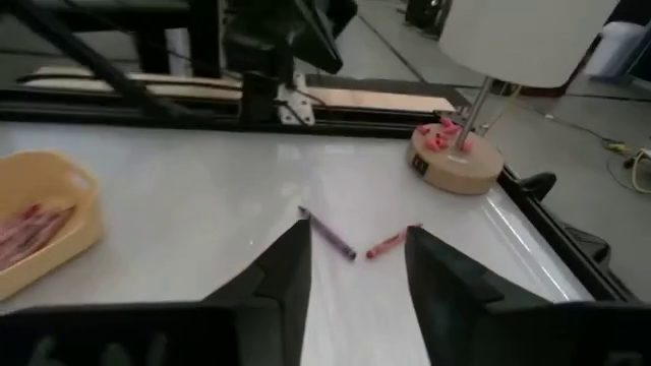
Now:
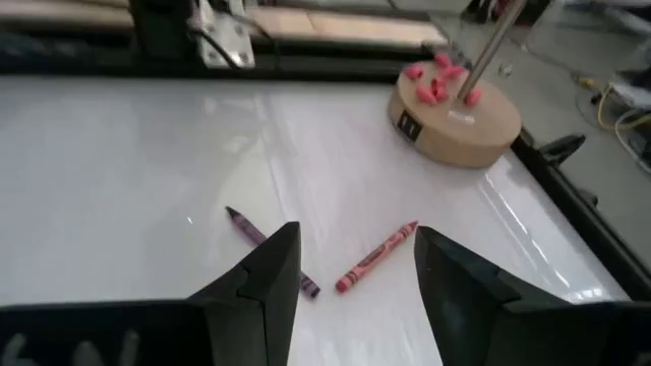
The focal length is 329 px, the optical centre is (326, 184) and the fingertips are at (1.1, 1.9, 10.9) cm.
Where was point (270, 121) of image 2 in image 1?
[323, 161]
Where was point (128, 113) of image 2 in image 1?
[228, 154]
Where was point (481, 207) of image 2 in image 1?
[472, 221]
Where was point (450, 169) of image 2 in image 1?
[450, 195]
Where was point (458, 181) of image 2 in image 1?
[456, 203]
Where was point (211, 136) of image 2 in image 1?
[284, 169]
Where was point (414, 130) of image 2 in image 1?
[423, 167]
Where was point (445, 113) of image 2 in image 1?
[445, 156]
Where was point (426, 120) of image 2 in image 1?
[431, 160]
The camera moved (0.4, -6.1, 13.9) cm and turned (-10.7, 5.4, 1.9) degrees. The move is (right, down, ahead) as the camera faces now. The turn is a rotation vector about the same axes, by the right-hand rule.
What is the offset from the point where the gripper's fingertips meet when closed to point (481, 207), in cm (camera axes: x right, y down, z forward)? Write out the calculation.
In image 1: (472, 221)
Lens distortion: small
Corrected for the turn = (472, 221) rotated by (10.7, -5.4, -1.9) degrees = (436, 155)
Disparity in y = 155 − 207 = -52 px
Pixels from centre = 155 − 184 = -29 px
Depth = (focal length × move down − pixels from centre × move ahead) / disparity = (329 × (-6.1) − (-29) × 13.9) / (-52) = (-2006.9 − (-403.1)) / (-52) = -1603.8 / (-52) = 30.8 cm
Right of the camera = (x − centre x) × depth / focal length = (481 − 326) × 30.8 / 329 = 14.5 cm
Down from the camera = (y − centre y) × depth / focal length = (207 − 184) × 30.8 / 329 = 2.2 cm
Offset = (right, down, depth) − fingertips = (14.5, 2.2, 30.8) − (1.1, 1.9, 10.9) = (13.4, 0.3, 19.9) cm
Between the fingers? no
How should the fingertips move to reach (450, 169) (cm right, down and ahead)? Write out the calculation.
In image 1: (450, 195)
Lens distortion: small
Corrected for the turn = (450, 195) rotated by (10.7, -5.4, -1.9) degrees = (416, 130)
Disparity in y = 130 − 169 = -39 px
Pixels from centre = 130 − 184 = -54 px
Depth = (focal length × move down − pixels from centre × move ahead) / disparity = (329 × (-6.1) − (-54) × 13.9) / (-39) = (-2006.9 − (-750.6)) / (-39) = -1256.3 / (-39) = 32.2 cm
Right of the camera = (x − centre x) × depth / focal length = (450 − 326) × 32.2 / 329 = 12.1 cm
Down from the camera = (y − centre y) × depth / focal length = (169 − 184) × 32.2 / 329 = -1.5 cm
Offset = (right, down, depth) − fingertips = (12.1, -1.5, 32.2) − (1.1, 1.9, 10.9) = (11.0, -3.4, 21.3) cm
Between the fingers? no
